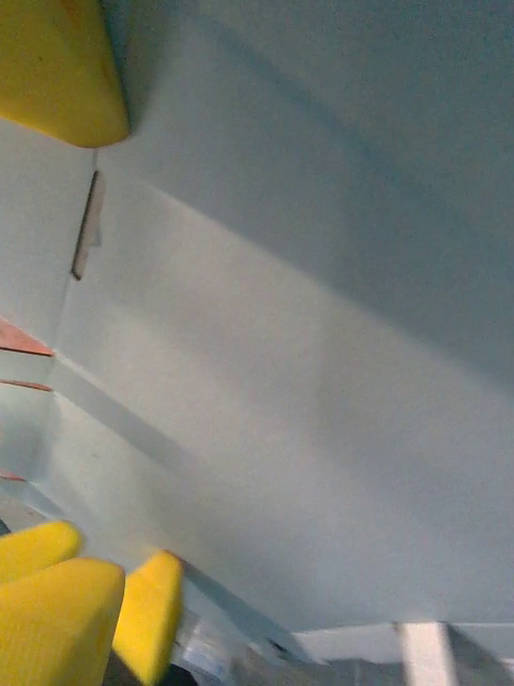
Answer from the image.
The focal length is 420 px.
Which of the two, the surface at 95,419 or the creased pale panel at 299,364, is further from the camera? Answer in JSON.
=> {"estimate": "surface at 95,419"}
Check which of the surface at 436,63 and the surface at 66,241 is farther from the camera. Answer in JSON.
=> {"estimate": "surface at 66,241"}
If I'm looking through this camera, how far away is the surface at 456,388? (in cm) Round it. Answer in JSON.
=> {"estimate_cm": 10}
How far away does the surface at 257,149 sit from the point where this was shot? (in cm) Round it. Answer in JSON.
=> {"estimate_cm": 8}
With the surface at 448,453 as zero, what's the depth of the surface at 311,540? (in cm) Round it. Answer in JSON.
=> {"estimate_cm": 6}
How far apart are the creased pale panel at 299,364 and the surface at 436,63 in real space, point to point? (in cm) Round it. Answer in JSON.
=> {"estimate_cm": 7}
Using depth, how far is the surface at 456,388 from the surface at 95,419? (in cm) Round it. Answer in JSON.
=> {"estimate_cm": 15}
